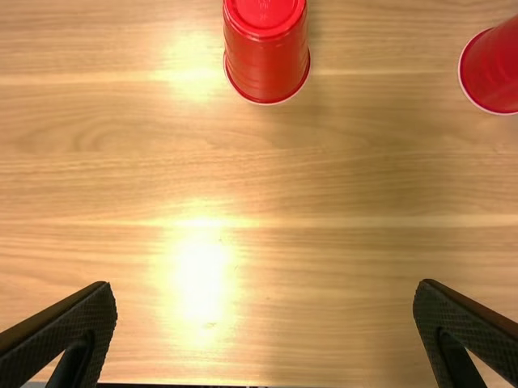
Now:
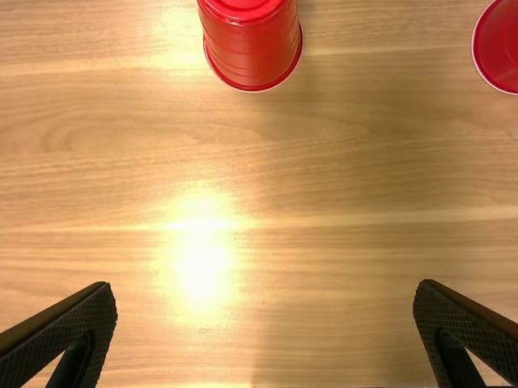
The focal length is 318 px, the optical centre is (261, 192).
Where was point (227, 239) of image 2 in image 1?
[235, 237]
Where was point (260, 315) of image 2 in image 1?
[264, 311]
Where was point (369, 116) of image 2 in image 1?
[368, 129]
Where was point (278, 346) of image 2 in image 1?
[280, 343]
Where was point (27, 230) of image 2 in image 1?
[51, 222]
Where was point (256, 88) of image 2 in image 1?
[269, 101]
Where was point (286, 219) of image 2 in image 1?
[292, 220]
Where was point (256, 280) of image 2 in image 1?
[262, 277]
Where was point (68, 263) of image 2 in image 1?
[86, 254]
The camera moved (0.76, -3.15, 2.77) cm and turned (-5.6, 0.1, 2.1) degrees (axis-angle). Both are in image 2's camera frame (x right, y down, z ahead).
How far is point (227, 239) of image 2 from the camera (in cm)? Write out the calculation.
Same point in image 1: (235, 237)
Lens distortion: small
Corrected for the turn = (235, 237) rotated by (5.6, -0.1, -2.1) degrees = (236, 207)
Disparity in y = 207 − 239 = -32 px
Pixels from centre = 207 − 192 = 15 px
Depth = (focal length × move down − pixels from centre × move ahead) ÷ disparity = (318 × (-3.15) − 15 × 2.77) ÷ (-32) = (-1001.7 − 41.55) ÷ (-32) = -1043.25 ÷ (-32) = 32.6 cm
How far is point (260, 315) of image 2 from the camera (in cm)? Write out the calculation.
Same point in image 1: (264, 311)
Lens distortion: small
Corrected for the turn = (264, 311) rotated by (5.6, -0.1, -2.1) degrees = (267, 277)
Disparity in y = 277 − 315 = -38 px
Pixels from centre = 277 − 192 = 85 px
Depth = (focal length × move down − pixels from centre × move ahead) ÷ disparity = (318 × (-3.15) − 85 × 2.77) ÷ (-38) = (-1001.7 − 235.45) ÷ (-38) = -1237.15 ÷ (-38) = 32.6 cm
